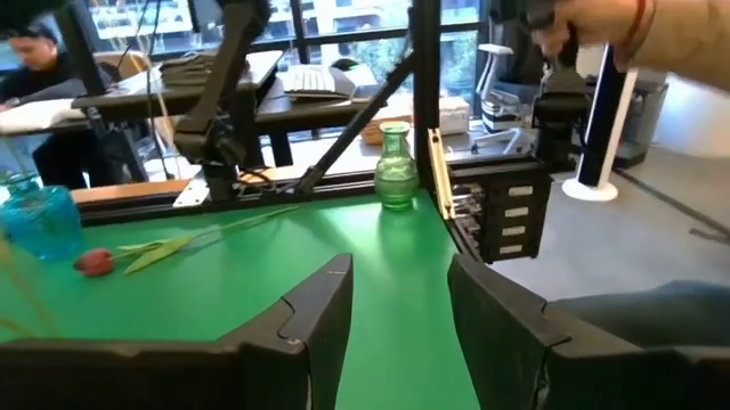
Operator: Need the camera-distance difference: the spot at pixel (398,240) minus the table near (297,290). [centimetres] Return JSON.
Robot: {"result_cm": 45.4}
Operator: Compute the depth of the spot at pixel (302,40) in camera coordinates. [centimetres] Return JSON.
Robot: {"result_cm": 315.7}
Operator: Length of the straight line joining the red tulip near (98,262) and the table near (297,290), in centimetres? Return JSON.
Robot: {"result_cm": 55.2}
